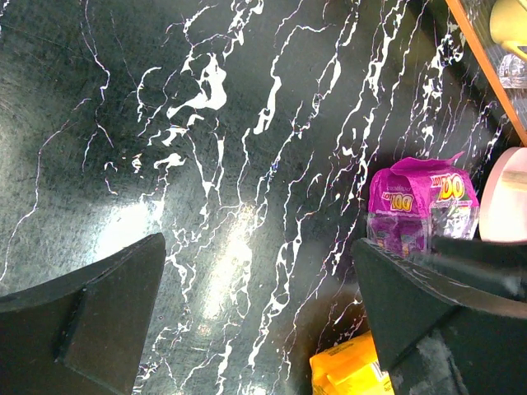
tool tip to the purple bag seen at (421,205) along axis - 12.6 centimeters
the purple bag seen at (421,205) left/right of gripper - right
